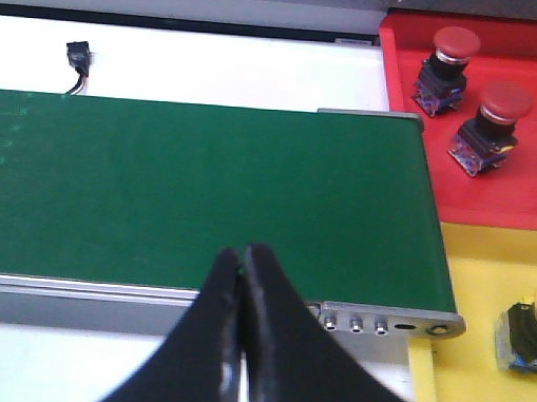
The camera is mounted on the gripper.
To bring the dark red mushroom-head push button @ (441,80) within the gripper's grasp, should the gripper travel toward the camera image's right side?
yes
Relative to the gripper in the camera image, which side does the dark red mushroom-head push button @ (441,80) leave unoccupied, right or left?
left
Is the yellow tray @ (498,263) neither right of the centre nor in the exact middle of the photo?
no
